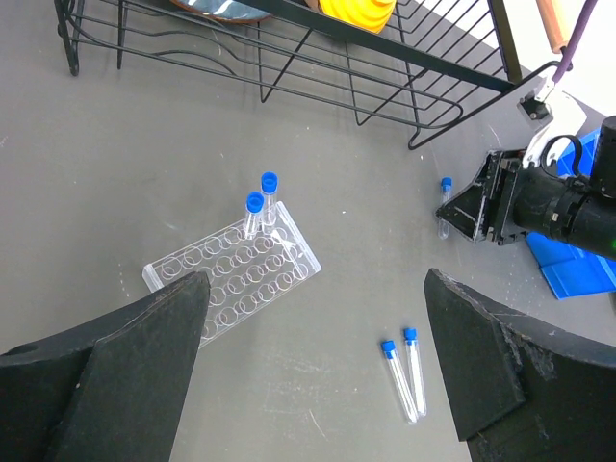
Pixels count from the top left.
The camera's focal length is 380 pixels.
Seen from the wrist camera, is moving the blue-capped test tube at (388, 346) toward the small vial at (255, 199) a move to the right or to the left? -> left
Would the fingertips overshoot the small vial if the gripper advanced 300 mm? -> yes
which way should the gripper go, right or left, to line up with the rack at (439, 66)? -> right
